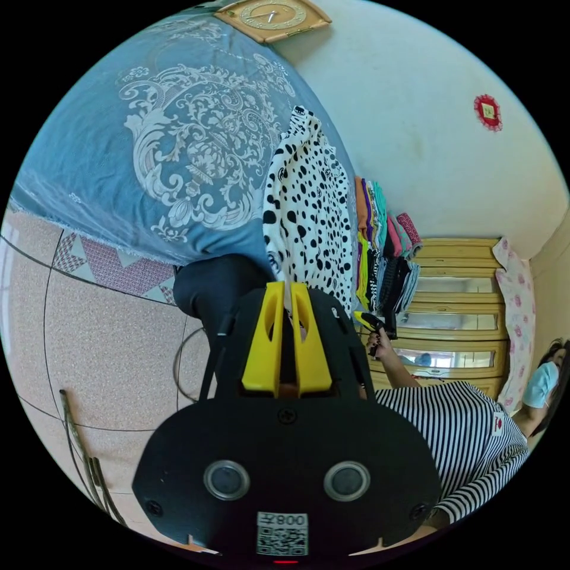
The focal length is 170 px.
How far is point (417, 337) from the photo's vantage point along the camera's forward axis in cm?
149.6

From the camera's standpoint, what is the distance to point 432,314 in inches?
56.77

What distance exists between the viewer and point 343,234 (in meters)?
0.745

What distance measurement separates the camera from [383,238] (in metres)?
1.128

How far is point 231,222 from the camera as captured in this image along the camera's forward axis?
0.244 m

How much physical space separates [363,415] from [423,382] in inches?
87.15

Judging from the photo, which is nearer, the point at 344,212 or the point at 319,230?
the point at 319,230

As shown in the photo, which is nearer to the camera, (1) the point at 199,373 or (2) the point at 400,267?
(1) the point at 199,373

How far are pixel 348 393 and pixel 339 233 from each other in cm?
72.3

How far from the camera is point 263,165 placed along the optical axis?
11.91 inches

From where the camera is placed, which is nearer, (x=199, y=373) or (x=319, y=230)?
(x=319, y=230)

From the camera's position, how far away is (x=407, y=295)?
3.900 feet

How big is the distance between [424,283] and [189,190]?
222.8 cm

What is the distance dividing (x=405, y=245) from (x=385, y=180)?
60.6cm

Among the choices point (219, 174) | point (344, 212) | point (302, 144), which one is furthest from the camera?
point (344, 212)

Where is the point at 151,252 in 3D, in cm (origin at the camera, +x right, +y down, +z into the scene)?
(-25.4, -7.1, 24.3)

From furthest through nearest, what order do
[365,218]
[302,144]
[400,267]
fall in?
[400,267], [365,218], [302,144]

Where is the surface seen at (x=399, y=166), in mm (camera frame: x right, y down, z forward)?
(878, -972, 908)

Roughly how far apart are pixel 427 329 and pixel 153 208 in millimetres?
2241

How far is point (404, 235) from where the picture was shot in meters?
1.266

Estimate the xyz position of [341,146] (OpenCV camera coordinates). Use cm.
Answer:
(35.1, -94.2, 81.2)

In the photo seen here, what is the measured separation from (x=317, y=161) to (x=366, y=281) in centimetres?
70.8

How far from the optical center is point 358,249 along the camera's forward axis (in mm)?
995
